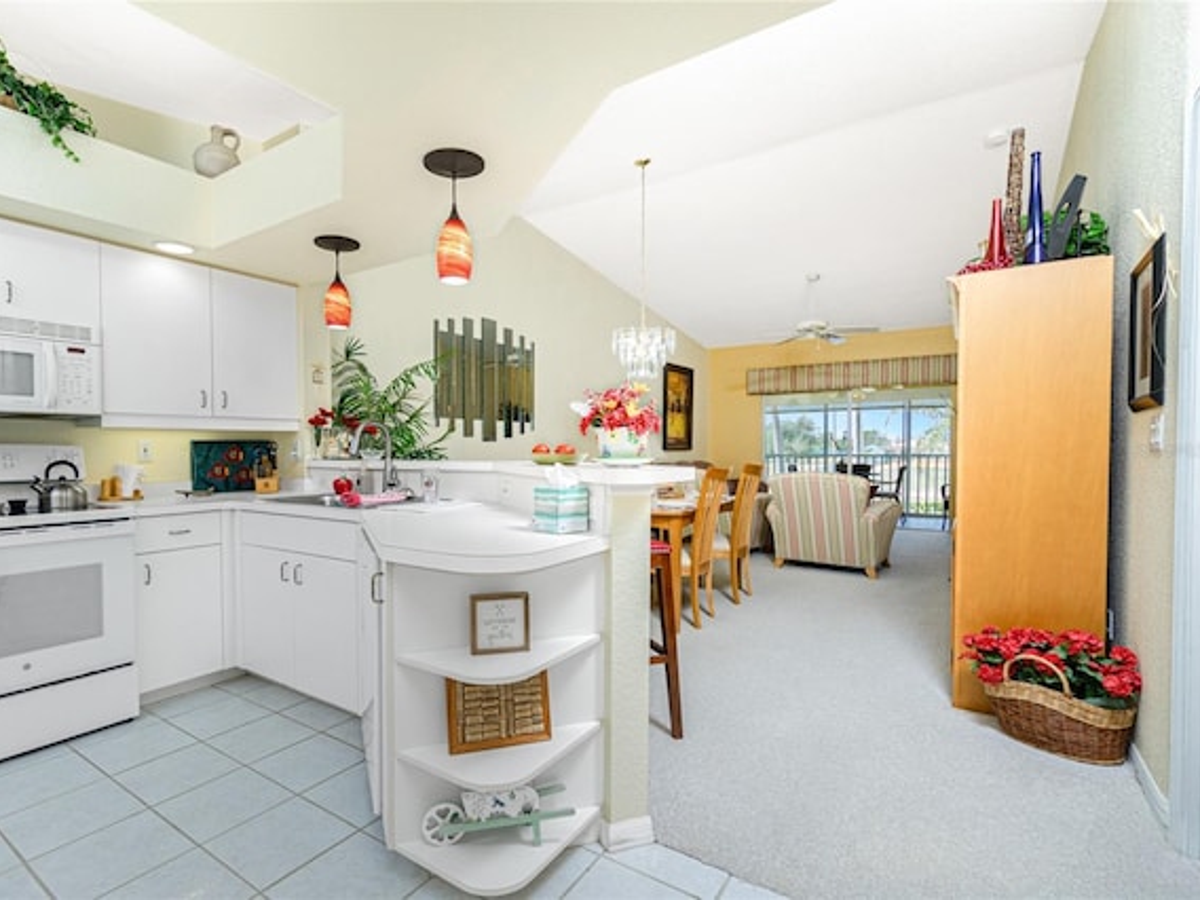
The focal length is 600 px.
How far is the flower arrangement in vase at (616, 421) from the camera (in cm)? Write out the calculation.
Edges: (577, 420), (661, 420)
Actual span: about 32.8 cm
Span in the image = 661 - 577 = 84 px
Distance = focal length * actual span / span in the image = 600 * 32.8 / 84 = 234.3 cm
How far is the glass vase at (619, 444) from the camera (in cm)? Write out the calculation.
Edges: (595, 440), (649, 440)
Actual span: about 20.9 cm
Span in the image = 649 - 595 = 54 px
Distance = focal length * actual span / span in the image = 600 * 20.9 / 54 = 232.2 cm
